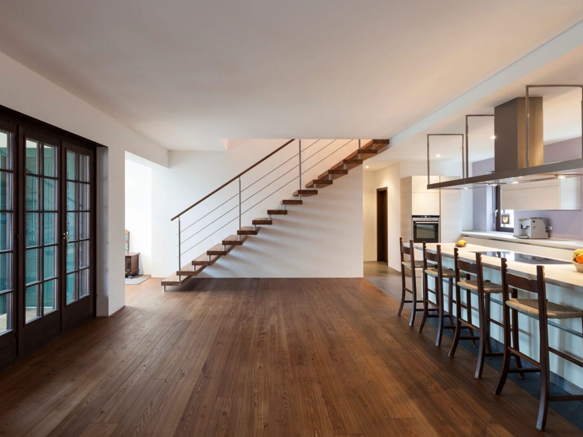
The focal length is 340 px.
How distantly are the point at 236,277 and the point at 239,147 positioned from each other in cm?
271

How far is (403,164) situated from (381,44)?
5217 mm

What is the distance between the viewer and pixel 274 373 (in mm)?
2898

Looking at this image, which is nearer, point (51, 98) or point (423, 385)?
point (423, 385)

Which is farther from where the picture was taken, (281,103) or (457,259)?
(281,103)

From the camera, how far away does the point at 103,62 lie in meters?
2.91

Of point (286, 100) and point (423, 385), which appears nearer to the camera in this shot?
point (423, 385)

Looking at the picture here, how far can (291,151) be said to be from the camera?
23.5 feet

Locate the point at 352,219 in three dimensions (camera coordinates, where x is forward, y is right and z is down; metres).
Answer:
(7.10, 1.27, 0.02)

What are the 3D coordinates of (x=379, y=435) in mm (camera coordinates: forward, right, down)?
(2098, 541, 1333)

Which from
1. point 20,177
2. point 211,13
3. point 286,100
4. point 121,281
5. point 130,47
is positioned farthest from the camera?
point 121,281

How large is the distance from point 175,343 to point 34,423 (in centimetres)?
144

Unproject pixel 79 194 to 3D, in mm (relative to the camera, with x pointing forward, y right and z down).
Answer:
(4183, -2604, -301)

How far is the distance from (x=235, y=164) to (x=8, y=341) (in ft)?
16.0

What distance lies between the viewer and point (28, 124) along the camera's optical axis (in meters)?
3.27

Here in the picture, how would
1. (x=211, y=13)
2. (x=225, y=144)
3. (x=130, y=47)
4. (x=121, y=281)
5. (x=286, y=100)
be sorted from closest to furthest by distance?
(x=211, y=13) < (x=130, y=47) < (x=286, y=100) < (x=121, y=281) < (x=225, y=144)

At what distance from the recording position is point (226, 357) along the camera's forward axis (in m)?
3.22

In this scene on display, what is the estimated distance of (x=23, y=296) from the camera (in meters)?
3.17

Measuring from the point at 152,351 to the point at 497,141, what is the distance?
420 cm

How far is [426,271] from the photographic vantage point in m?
3.92

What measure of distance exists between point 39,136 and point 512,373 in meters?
4.87

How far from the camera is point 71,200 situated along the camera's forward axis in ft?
13.1

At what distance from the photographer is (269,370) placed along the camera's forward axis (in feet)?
9.68
